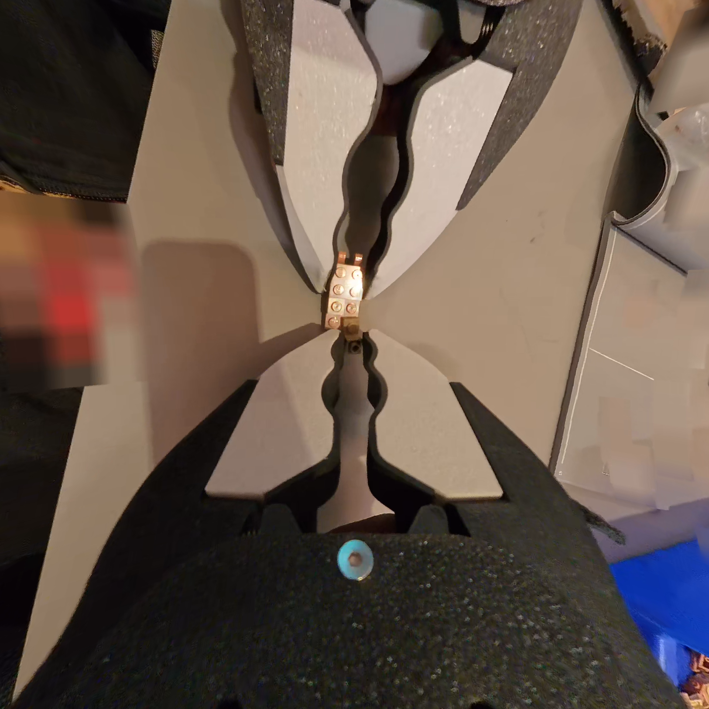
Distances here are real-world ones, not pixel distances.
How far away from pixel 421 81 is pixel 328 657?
0.462ft

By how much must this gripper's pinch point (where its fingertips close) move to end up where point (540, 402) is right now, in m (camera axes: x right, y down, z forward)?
(0.125, 0.042, 0.055)

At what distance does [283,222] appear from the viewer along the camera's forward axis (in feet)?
0.493

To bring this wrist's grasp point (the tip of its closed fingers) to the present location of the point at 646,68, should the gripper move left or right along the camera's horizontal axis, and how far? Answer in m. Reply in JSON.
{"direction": "right", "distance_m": 0.223}

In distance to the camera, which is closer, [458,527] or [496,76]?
[458,527]

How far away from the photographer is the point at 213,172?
5.54 inches

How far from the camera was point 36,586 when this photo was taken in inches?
7.91

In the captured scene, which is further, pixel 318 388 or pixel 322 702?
pixel 318 388

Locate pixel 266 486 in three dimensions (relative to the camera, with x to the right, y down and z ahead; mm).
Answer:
(-19, 29, 64)

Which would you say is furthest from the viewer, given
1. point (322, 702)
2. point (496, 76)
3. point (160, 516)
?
point (496, 76)

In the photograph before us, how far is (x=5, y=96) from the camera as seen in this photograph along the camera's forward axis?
127 mm

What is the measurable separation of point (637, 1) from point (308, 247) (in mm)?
308

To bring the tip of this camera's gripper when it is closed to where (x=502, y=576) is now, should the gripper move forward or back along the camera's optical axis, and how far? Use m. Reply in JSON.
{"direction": "back", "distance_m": 0.096}

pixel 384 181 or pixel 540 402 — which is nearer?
pixel 384 181

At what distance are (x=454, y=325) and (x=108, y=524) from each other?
19.5cm

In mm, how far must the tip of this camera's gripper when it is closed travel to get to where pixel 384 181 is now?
92

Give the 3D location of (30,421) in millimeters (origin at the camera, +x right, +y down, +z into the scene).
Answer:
(-156, 32, 143)

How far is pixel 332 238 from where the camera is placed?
0.120 metres

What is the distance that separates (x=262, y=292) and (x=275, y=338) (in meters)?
0.024

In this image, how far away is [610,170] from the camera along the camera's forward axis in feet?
0.735

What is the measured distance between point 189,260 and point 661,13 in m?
0.408

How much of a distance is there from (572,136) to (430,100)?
7.58 inches

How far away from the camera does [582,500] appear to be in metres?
0.209

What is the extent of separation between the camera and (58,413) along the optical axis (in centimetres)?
14.8

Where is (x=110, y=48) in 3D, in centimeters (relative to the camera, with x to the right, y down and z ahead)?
(-14.3, -17.9, 17.4)

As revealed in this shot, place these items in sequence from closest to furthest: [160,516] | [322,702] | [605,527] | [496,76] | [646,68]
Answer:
[322,702] → [160,516] → [496,76] → [605,527] → [646,68]

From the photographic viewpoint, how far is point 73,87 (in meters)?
0.149
